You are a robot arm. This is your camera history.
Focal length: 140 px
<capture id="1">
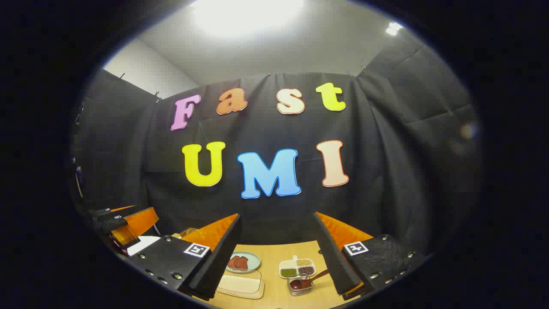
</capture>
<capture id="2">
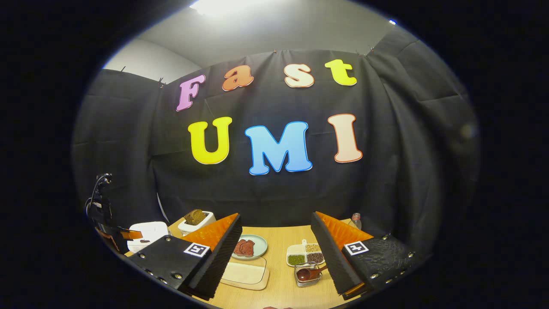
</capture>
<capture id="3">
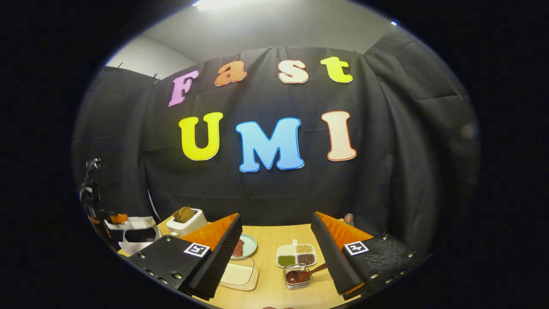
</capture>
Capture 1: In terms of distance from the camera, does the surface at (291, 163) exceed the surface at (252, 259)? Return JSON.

{"answer": true}

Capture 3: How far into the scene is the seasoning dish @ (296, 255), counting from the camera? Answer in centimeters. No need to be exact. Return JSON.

{"answer_cm": 42}

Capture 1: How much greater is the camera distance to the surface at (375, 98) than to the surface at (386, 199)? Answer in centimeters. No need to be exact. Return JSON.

{"answer_cm": 17}

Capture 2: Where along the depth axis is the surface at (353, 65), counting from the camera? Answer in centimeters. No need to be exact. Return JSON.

{"answer_cm": 71}

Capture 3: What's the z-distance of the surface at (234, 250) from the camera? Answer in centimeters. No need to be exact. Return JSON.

{"answer_cm": 46}

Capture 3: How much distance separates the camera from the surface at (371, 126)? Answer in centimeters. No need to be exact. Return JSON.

{"answer_cm": 66}

